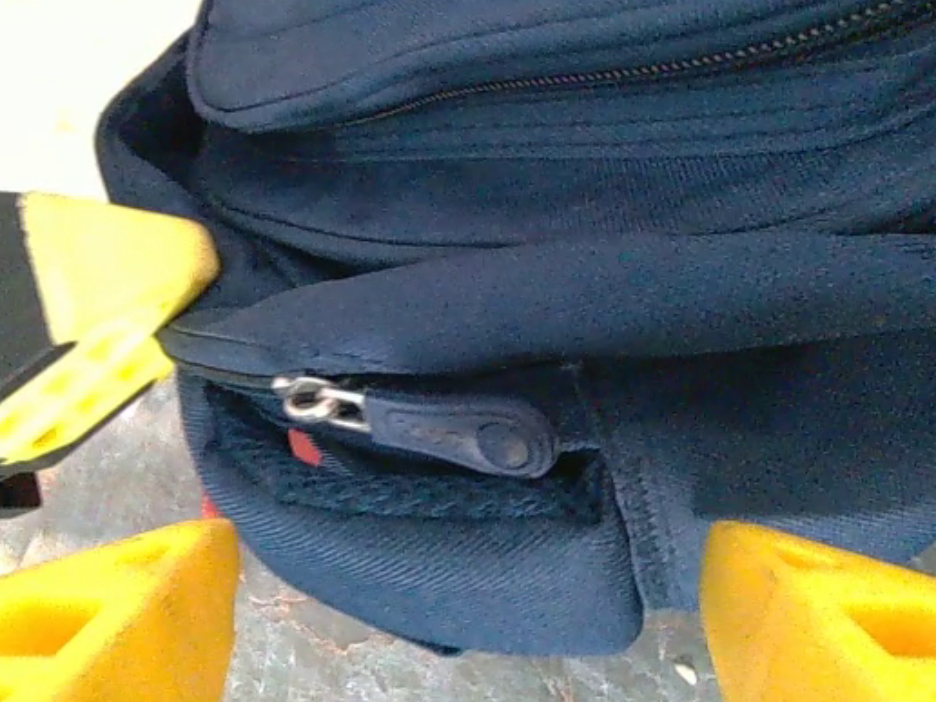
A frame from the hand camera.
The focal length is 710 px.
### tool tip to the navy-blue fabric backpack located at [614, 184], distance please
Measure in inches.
3 inches

